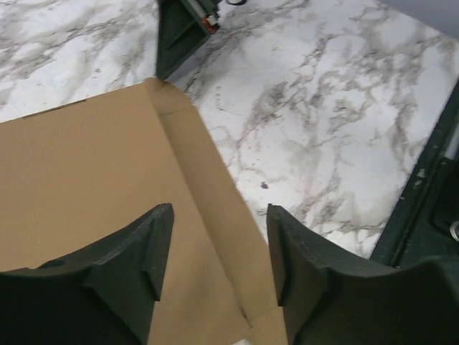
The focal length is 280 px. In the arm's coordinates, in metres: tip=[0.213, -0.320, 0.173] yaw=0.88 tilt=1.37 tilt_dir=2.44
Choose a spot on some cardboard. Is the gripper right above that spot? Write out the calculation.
Cardboard: pixel (90, 163)
Spot straight below the gripper: (212, 253)
Gap right in the image ~ -0.114 m
Gap up in the image ~ 0.077 m
Image right, in the arm's axes = (cos(yaw), sin(yaw)) = (cos(0.88), sin(0.88)) = (0.637, 0.771)
Image up, in the arm's axes = (-sin(yaw), cos(yaw)) = (-0.771, 0.637)
Move = gap right * image right + gap up * image up = -0.114 * (0.637, 0.771) + 0.077 * (-0.771, 0.637) = (-0.132, -0.039) m
Goal = tip + move = (0.213, -0.320) + (-0.132, -0.039) = (0.081, -0.359) m
Length of the move = sqrt((-0.132)**2 + (-0.039)**2) = 0.138 m
Lined up (within 0.02 m)? 0.138 >= 0.02, so no
